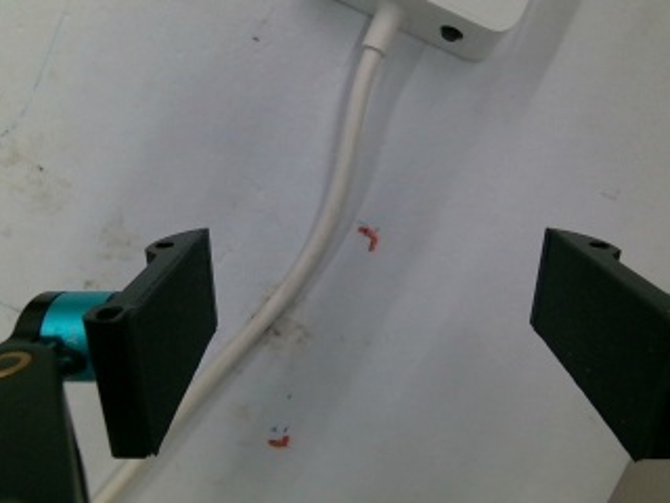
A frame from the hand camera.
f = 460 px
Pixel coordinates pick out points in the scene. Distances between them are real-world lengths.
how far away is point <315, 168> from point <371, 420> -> 0.110 metres
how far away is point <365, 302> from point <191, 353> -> 0.106 metres
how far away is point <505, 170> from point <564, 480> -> 0.138 metres
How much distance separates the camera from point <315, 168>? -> 0.188 metres
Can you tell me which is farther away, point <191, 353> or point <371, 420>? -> point <371, 420>
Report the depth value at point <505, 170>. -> 0.188 metres
